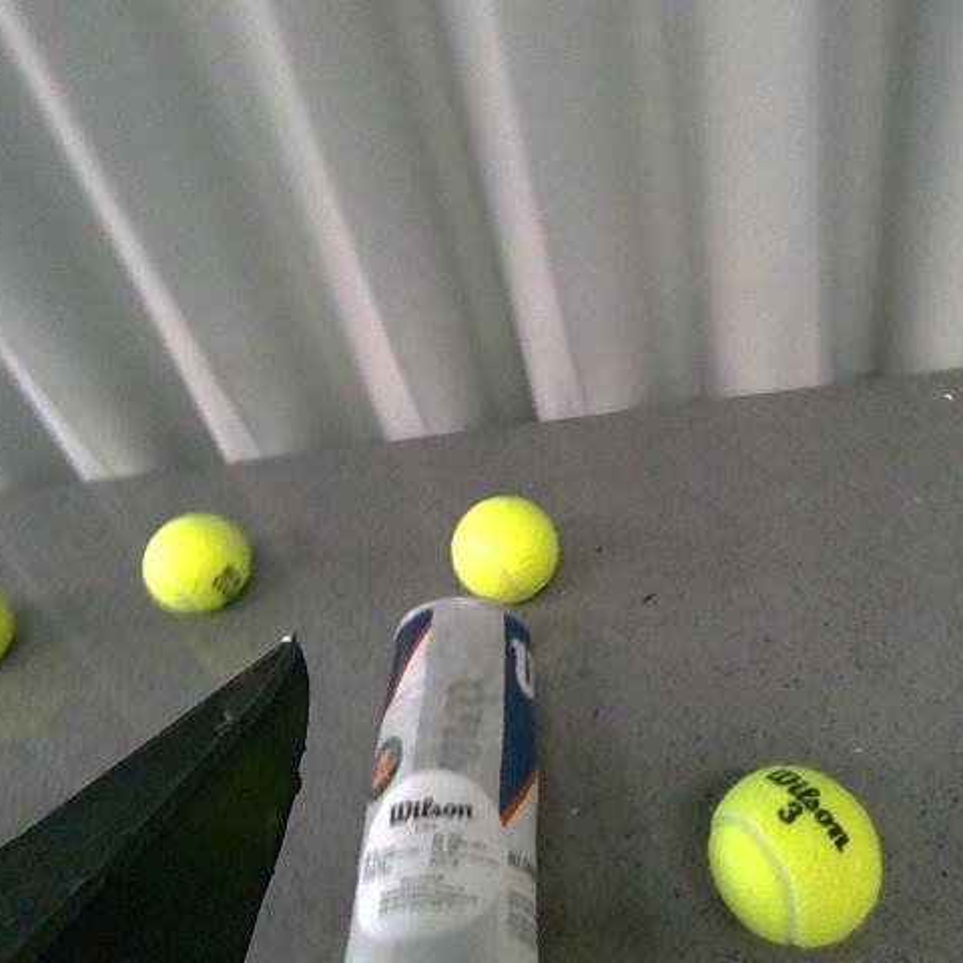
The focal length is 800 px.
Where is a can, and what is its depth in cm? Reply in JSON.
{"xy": [454, 785], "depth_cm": 33.0}
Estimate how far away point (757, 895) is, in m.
0.296
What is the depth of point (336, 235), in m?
0.589
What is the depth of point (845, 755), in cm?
38.8
